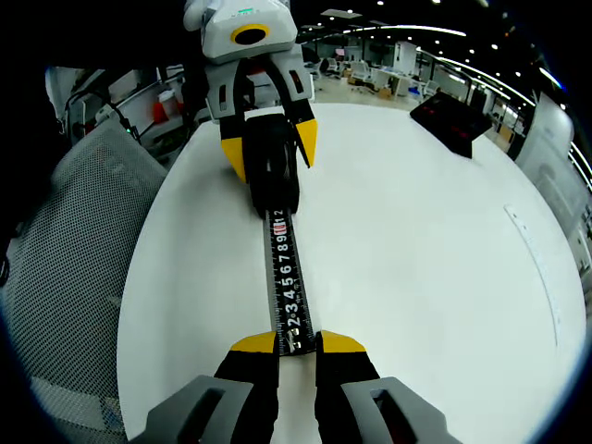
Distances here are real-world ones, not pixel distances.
[request] Can you estimate how far the spot at pixel [203, 203] is from the spot at pixel [434, 229]?
[reply] I get 10.4 inches.
[request] What is the distance between the camera and the spot at pixel [293, 331]?
[reply] Close to 4.4 inches.
[request] depth from camera for the spot at pixel [293, 72]
[reply] Close to 5.6 inches.
[request] What's the distance from my viewpoint to the spot at pixel [406, 162]?
[reply] 10.0 inches or so.
[request] What's the depth of the spot at pixel [335, 213] in this frame?
[reply] The camera is 7.7 inches from the spot at pixel [335, 213].
[request] Guess how far the spot at pixel [203, 203] is from the lens.
[reply] That's 8.5 inches.
[request] the spot at pixel [363, 268] further than 3 inches from cam
True or false?
[reply] true
[request] What distance separates the spot at pixel [335, 213] from the spot at pixel [293, 72]?
[reply] It's about 6.0 inches.
